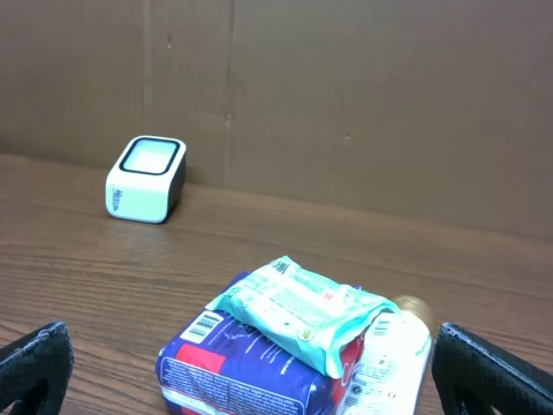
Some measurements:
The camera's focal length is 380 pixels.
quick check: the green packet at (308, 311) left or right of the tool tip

Right

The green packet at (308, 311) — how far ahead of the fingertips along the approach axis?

~0.129 m

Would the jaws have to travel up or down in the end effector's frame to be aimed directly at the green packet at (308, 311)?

Down

